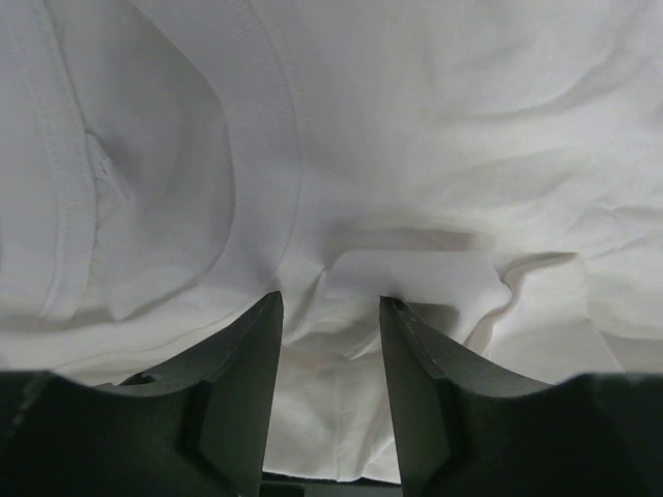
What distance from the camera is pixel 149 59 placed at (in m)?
0.095

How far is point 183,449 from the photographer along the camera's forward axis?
0.056 meters

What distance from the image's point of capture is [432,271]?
0.427ft

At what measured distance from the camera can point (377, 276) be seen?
132 millimetres

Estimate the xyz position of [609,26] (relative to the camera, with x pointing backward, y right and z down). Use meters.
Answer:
(-0.095, 0.065, -0.054)

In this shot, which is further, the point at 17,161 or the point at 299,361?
the point at 299,361

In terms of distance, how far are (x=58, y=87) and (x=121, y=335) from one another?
0.093m

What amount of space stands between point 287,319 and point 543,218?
0.095m

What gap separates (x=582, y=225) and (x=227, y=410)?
0.410ft

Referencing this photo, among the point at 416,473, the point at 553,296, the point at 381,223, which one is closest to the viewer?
the point at 416,473

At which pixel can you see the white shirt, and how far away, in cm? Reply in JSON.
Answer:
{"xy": [435, 124], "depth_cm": 10.8}

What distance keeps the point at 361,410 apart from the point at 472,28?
12.8cm

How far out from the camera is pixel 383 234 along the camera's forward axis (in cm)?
12.9

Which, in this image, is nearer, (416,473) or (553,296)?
(416,473)

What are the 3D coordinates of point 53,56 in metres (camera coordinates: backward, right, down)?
(-0.093, -0.065, -0.046)

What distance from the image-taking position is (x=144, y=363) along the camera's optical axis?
0.559 feet

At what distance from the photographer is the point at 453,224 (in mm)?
128

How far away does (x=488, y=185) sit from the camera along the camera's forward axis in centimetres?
12.0
